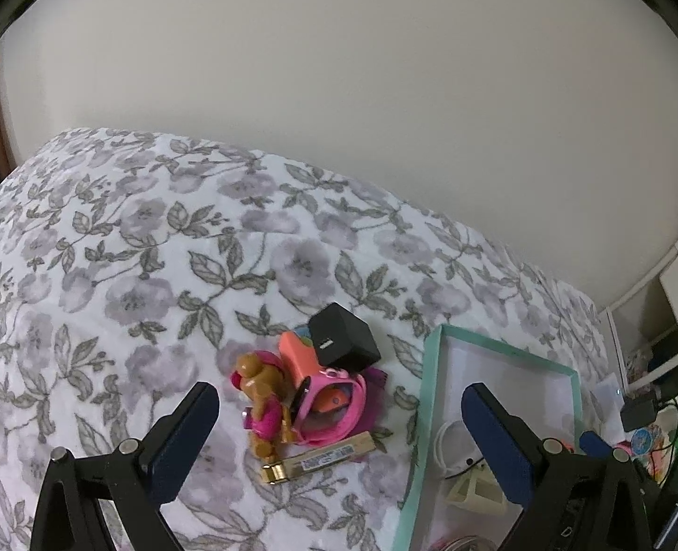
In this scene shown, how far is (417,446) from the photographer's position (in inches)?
7.80

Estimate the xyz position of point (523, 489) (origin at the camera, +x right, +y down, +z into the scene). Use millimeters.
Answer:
(52, 58, 51)

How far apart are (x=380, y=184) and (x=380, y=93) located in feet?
0.46

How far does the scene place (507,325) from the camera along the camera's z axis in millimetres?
316

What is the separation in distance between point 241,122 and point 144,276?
295 mm

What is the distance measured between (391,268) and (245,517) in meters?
0.27

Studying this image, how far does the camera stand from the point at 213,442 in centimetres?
17.2

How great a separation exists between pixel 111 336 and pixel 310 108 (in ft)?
1.24

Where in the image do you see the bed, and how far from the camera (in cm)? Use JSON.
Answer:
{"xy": [105, 271], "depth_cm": 22.9}

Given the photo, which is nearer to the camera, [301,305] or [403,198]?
[301,305]

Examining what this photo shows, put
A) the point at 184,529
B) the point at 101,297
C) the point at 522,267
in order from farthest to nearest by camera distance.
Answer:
the point at 522,267
the point at 101,297
the point at 184,529

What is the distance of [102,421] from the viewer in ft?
0.49

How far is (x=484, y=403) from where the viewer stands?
0.09m

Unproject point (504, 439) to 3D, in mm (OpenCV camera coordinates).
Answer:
(52, 50, 68)

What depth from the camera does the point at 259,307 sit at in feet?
0.83

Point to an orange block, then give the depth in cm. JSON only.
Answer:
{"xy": [294, 358], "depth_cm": 21.1}

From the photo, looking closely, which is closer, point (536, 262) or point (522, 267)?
point (522, 267)

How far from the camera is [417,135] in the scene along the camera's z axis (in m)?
0.36

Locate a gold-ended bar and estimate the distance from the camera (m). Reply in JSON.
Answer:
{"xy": [318, 459], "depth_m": 0.164}

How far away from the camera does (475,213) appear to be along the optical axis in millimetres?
415
